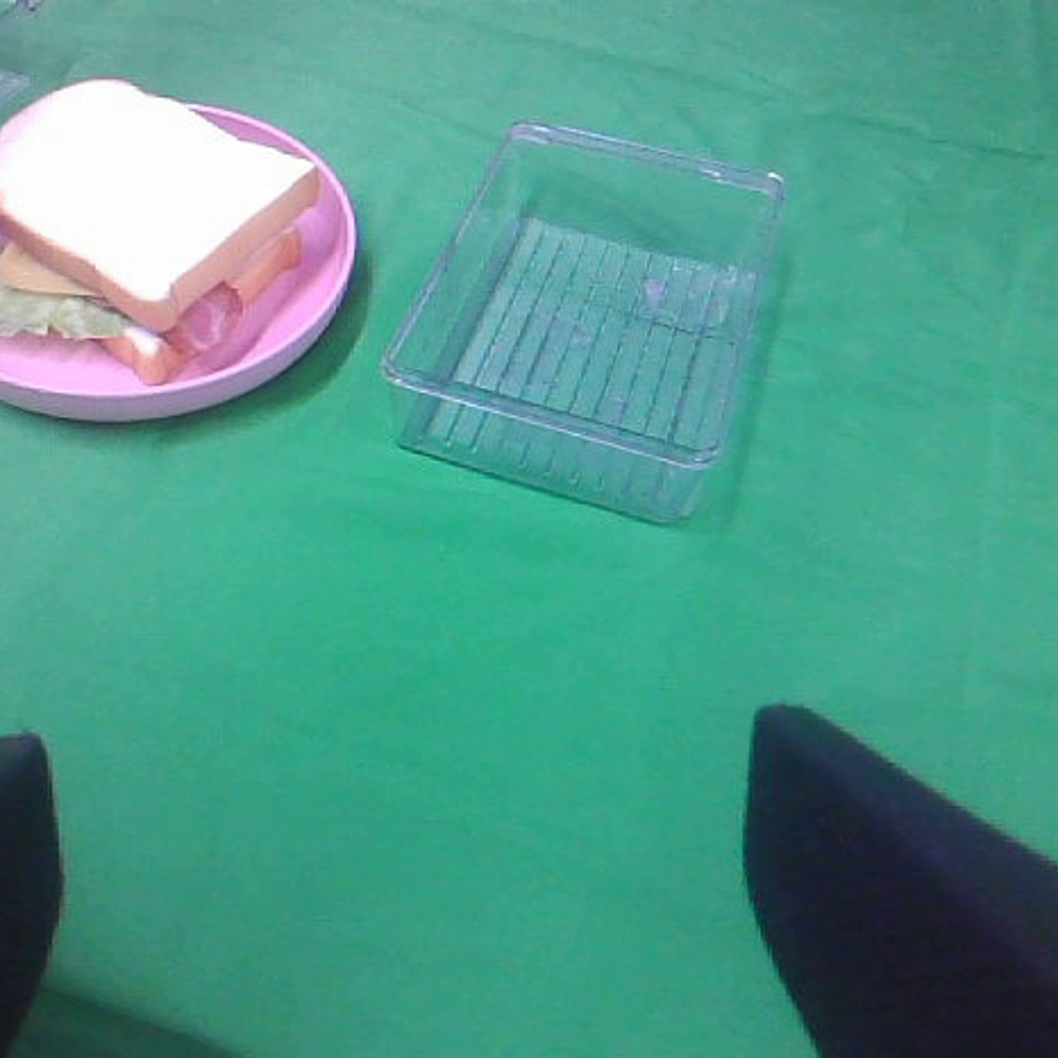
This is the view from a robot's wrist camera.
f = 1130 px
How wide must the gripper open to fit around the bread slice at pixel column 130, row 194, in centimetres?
I'd put it at 12.5 centimetres.
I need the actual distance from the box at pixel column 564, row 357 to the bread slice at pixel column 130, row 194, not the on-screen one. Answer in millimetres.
Estimated: 202 millimetres.
